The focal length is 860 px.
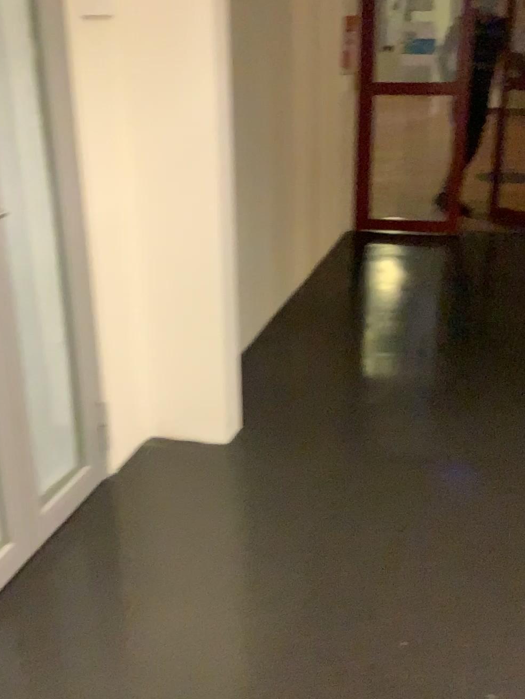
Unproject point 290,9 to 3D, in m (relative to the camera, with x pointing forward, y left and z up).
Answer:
(4.28, -0.14, 1.71)

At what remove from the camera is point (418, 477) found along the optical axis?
2.95m

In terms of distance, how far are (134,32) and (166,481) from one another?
147cm

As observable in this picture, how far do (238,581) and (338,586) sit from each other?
0.28 meters

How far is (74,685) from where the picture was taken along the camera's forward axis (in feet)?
6.78

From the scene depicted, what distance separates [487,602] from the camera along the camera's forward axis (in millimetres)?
2318

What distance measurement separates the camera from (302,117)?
4550mm

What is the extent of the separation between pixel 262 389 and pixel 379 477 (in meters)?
0.86

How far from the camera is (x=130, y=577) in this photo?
2463mm

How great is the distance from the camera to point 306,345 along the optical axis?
4175 mm

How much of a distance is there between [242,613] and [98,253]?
1228 mm

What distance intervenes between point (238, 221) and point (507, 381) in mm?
1500

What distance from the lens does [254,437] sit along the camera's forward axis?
3.26 meters

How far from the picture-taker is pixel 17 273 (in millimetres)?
2495

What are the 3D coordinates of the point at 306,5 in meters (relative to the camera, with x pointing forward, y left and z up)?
(4.43, -0.23, 1.79)

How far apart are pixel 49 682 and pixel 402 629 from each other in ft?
2.92

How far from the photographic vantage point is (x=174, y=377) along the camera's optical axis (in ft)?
10.6

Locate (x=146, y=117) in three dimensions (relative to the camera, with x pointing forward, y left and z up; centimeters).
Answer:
(281, 38, 76)
